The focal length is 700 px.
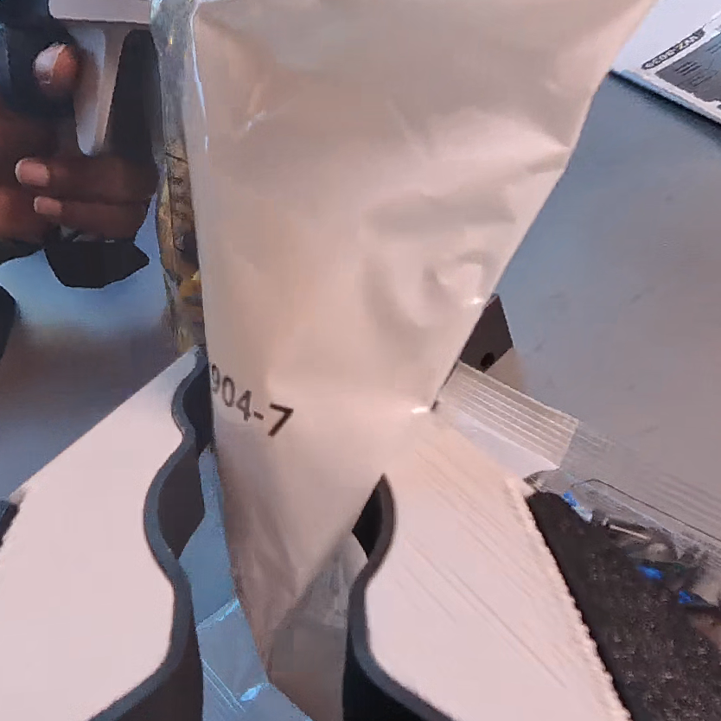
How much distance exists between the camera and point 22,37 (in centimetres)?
27.0

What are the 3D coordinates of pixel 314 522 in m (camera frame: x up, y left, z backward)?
(-0.024, 0.007, -0.098)

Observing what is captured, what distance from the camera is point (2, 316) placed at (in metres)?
0.40

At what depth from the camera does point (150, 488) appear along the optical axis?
9.2cm

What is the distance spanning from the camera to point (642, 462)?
7.83 inches

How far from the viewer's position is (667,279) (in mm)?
243

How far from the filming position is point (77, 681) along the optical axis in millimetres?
64

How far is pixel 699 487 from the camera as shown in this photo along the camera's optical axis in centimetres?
18.9

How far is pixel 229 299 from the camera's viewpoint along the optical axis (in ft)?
0.30

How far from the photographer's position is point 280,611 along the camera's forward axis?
0.10 m
